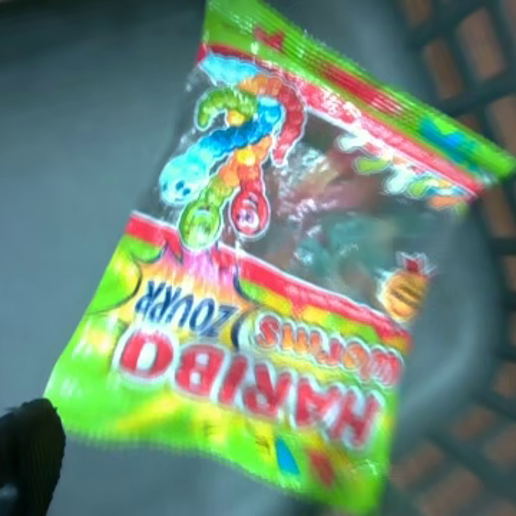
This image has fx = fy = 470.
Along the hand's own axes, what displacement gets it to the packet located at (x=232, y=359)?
left 26 mm; down 41 mm; forward 73 mm
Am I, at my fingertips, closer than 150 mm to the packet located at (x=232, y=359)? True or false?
true
